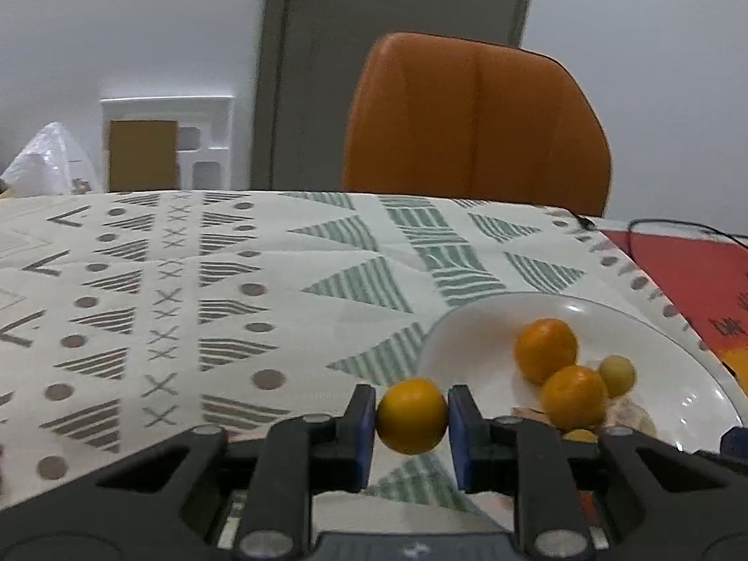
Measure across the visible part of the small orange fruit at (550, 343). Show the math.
Physical size ≈ 4.0 cm
Opposite edges: (517, 366), (571, 330)
Size in the image = √((571 - 517)² + (366 - 330)²) = 65 px
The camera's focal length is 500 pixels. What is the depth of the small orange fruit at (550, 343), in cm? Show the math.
Depth = focal length · physical size / size in the image = 500 · 4.0 / 65 = 30.8 cm
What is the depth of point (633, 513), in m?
0.069
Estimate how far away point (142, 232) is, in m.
0.383
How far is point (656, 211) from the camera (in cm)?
108.9
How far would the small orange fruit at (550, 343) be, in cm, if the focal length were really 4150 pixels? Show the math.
Depth = focal length · physical size / size in the image = 4150 · 4.0 / 65 = 255.4 cm
